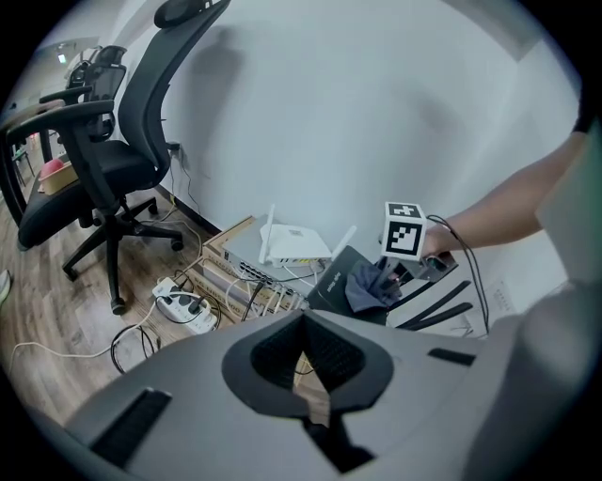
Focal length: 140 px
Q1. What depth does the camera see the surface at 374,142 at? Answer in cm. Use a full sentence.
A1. The camera is separated from the surface at 374,142 by 31.4 centimeters.

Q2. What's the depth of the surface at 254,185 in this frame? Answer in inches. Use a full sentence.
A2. The surface at 254,185 sits 19.8 inches from the camera.

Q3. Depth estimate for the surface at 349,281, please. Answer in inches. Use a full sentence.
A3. The distance from the camera to the surface at 349,281 is 11.2 inches.

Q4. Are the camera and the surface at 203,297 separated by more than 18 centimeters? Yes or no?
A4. Yes.

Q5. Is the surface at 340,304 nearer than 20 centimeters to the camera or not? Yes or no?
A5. No.

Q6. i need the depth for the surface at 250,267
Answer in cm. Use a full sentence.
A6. The surface at 250,267 lies at roughly 29.6 centimeters from the camera.

